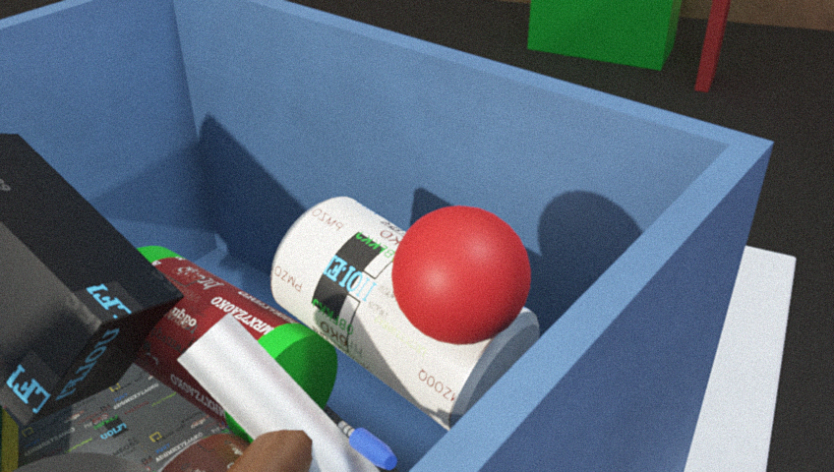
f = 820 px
I'm trying to figure out if the ball located at [460, 275] or the can located at [366, 317] is closer to the camera. Which?
A. the can B. the ball
B
The spot at [685, 46] or the plug located at [369, 446], which one's closer?
A. the plug located at [369, 446] B. the spot at [685, 46]
A
Distance of the spot at [818, 352] from camera < 300 centimeters?
A. No B. Yes
B
how far is the plug located at [369, 446] from the ball located at [460, 275] in real life
A. 7.3 centimeters B. 14.1 centimeters
A
is the spot at [401, 28] closer than 130 centimeters to the camera
A. No B. Yes
A
